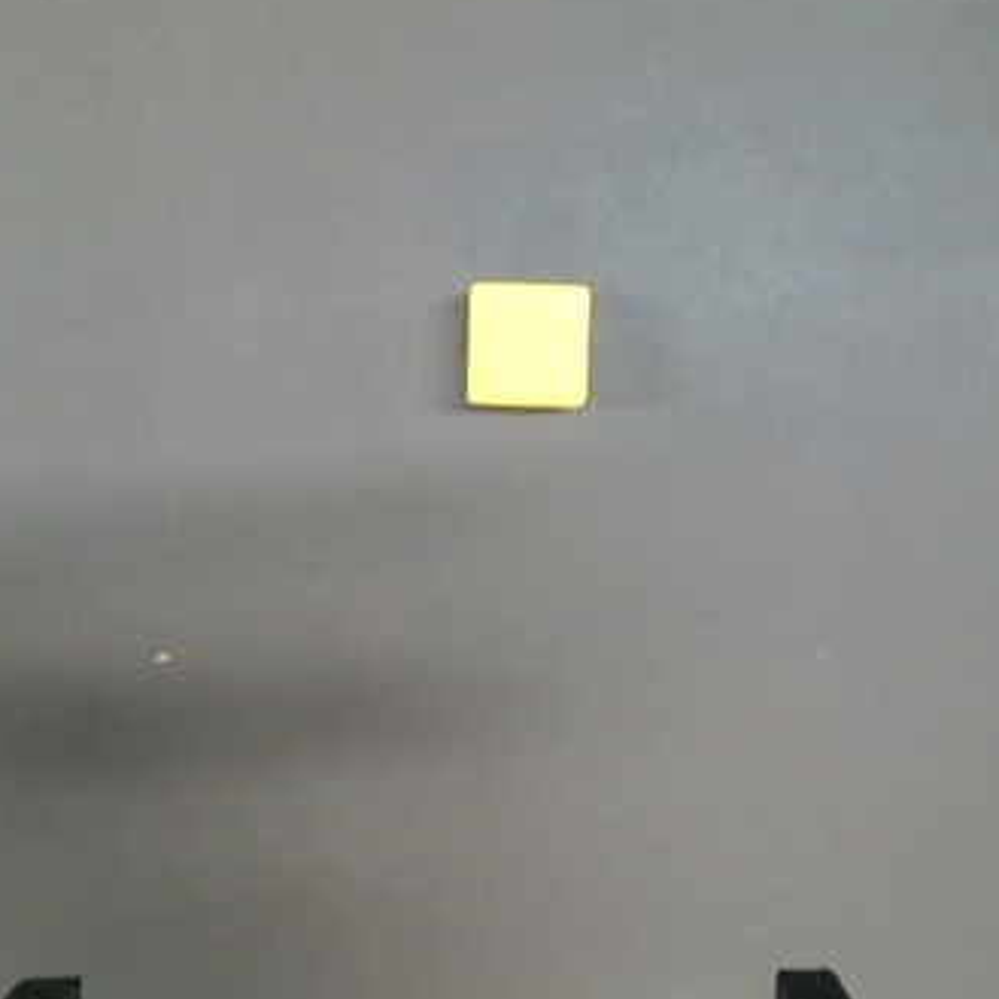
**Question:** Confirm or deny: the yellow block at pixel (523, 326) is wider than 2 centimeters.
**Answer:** Yes

